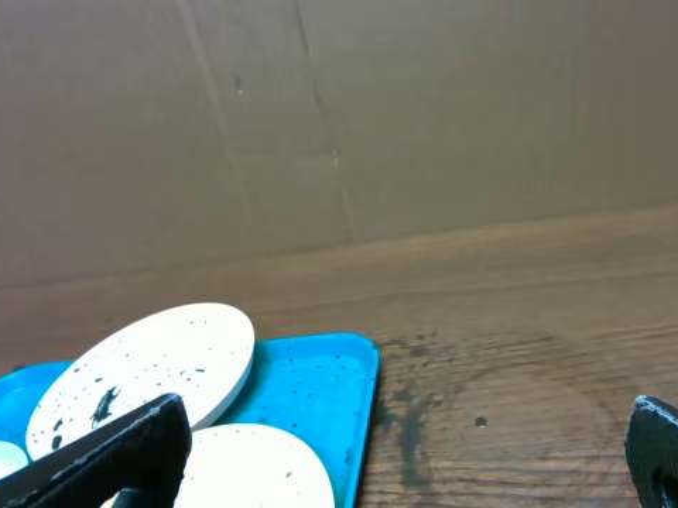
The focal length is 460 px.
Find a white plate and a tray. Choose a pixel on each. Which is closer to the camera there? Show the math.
White plate: at (181, 353), depth ~ 43.7 cm
Tray: at (307, 394), depth ~ 37.6 cm
Compare the depths: 37.6 < 43.7
Closer to the camera: tray
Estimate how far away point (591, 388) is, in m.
0.33
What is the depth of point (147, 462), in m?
0.08
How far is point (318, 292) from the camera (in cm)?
54.1
